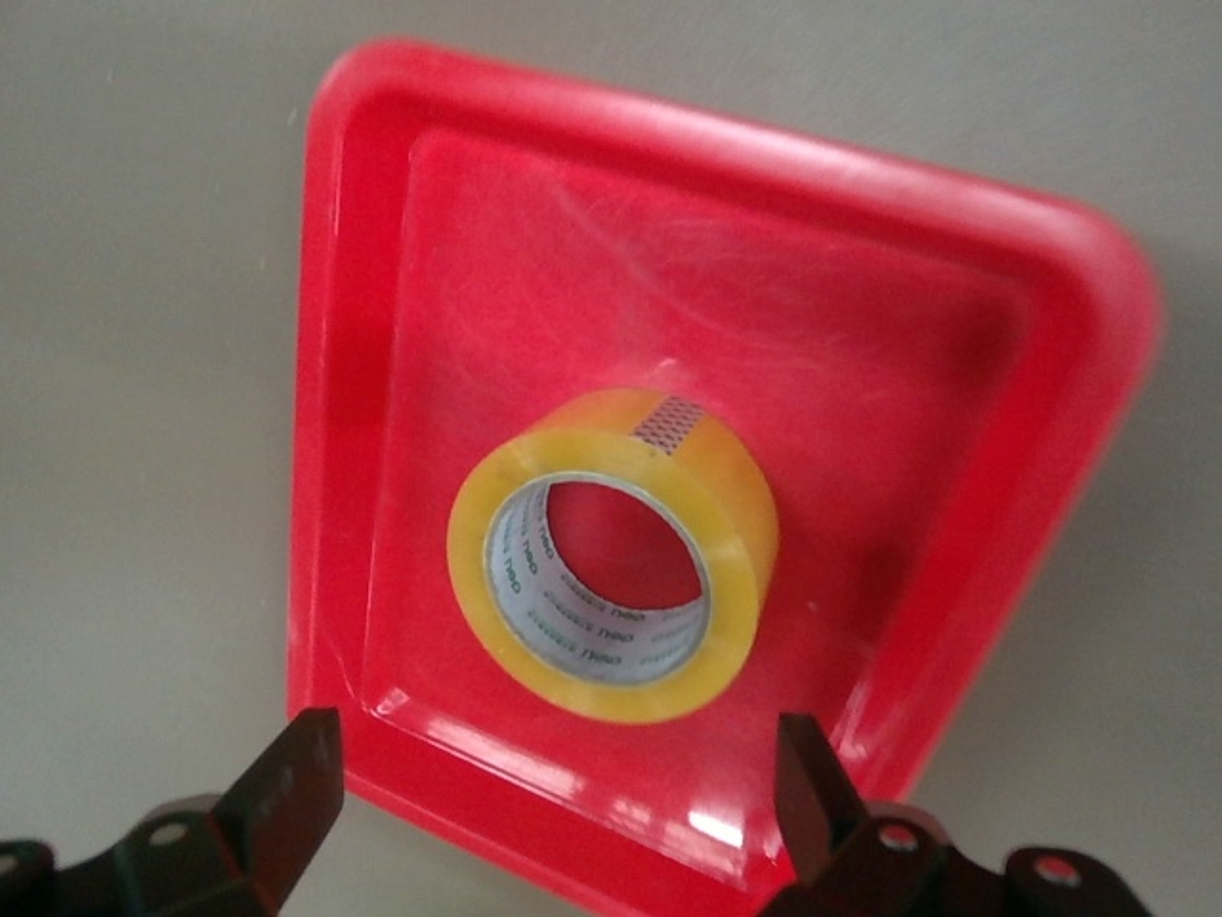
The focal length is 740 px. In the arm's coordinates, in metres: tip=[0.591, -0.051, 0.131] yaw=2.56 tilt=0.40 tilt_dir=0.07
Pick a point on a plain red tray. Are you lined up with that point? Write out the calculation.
Plain red tray: pixel (917, 344)
Spot straight below the gripper: (693, 503)
Error right in the image: about 0.072 m
Error up in the image: about 0.065 m
Image right, in the arm's axes = (cos(yaw), sin(yaw)) = (cos(2.56), sin(2.56)) = (-0.836, 0.549)
Image up, in the arm's axes = (-sin(yaw), cos(yaw)) = (-0.549, -0.836)
Move = error right * image right + error up * image up = 0.072 * (-0.836, 0.549) + 0.065 * (-0.549, -0.836) = (-0.096, -0.015) m
Target = tip + move = (0.591, -0.051) + (-0.096, -0.015) = (0.495, -0.066) m
Distance to move = sqrt((-0.096)^2 + (-0.015)^2) = 0.097 m
Lined up (within 0.02 m)? 0.097 >= 0.02, so no
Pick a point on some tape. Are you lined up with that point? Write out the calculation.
Tape: pixel (611, 553)
Spot straight below the gripper: (693, 503)
Error right in the image: about -0.034 m
Error up in the image: about -0.027 m
Image right, in the arm's axes = (cos(yaw), sin(yaw)) = (cos(2.56), sin(2.56)) = (-0.836, 0.549)
Image up, in the arm's axes = (-sin(yaw), cos(yaw)) = (-0.549, -0.836)
Move = error right * image right + error up * image up = -0.034 * (-0.836, 0.549) + (-0.027) * (-0.549, -0.836) = (0.043, 0.004) m
Target = tip + move = (0.591, -0.051) + (0.043, 0.004) = (0.634, -0.047) m
Distance to move = sqrt(0.043^2 + 0.004^2) = 0.043 m
Lined up (within 0.02 m)? 0.043 >= 0.02, so no
